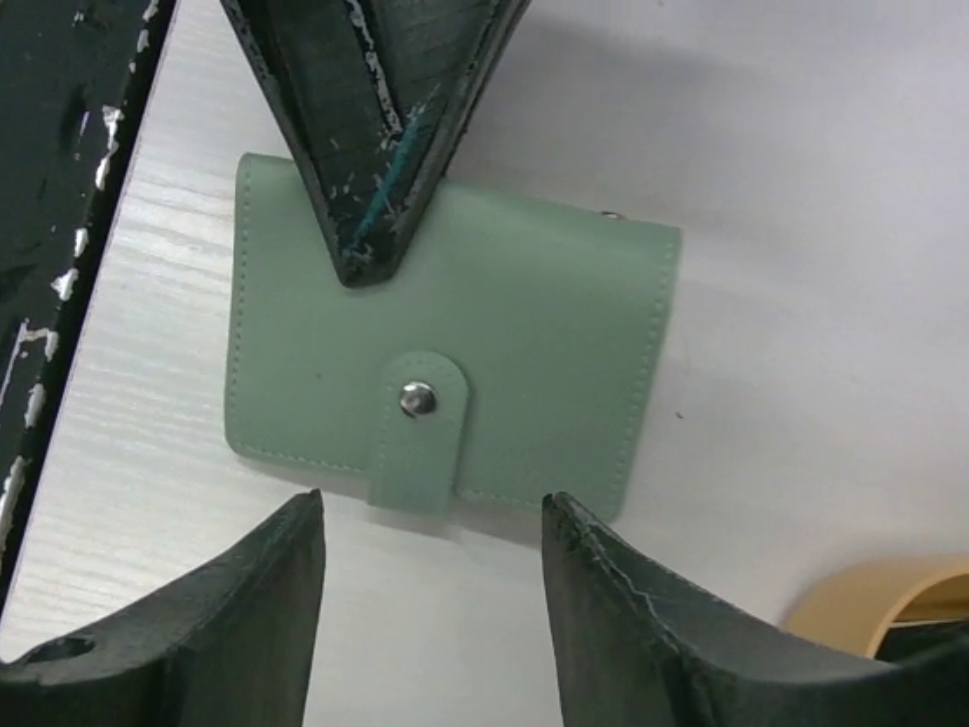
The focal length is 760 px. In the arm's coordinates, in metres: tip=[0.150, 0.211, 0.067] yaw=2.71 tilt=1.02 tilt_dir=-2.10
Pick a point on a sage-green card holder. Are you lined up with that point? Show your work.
Sage-green card holder: pixel (501, 340)
Spot straight below the gripper: (406, 507)
Error right in the picture ~ 0.020 m
Error up in the picture ~ 0.039 m
Picture right, in the arm's axes = (cos(yaw), sin(yaw)) = (cos(2.71), sin(2.71)) = (-0.908, 0.418)
Picture up, in the arm's axes = (-sin(yaw), cos(yaw)) = (-0.418, -0.908)
Move = error right * picture right + error up * picture up = 0.020 * (-0.908, 0.418) + 0.039 * (-0.418, -0.908) = (-0.034, -0.027) m
Target = tip + move = (0.150, 0.211) + (-0.034, -0.027) = (0.116, 0.184) m
Distance to move = sqrt((-0.034)**2 + (-0.027)**2) = 0.043 m
Lined up (within 0.02 m)? 0.043 >= 0.02, so no
